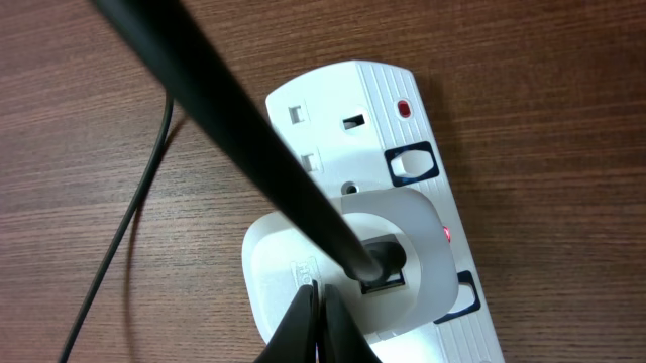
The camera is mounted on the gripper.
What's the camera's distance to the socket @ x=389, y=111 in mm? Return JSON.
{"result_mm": 135}
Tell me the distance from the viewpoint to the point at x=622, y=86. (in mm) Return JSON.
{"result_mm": 137}
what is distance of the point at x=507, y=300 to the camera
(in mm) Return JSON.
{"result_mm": 140}
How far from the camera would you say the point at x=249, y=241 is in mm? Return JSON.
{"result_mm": 108}
